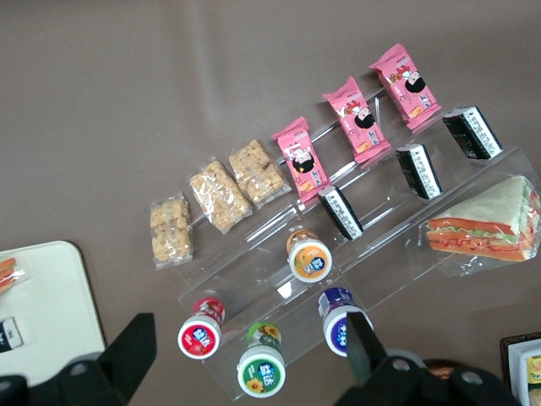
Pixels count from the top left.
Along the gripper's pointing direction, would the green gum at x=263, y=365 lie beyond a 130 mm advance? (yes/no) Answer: Yes
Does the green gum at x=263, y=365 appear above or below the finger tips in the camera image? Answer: Below
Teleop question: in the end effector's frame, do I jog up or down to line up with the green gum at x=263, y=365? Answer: Down
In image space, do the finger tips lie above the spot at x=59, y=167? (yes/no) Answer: No
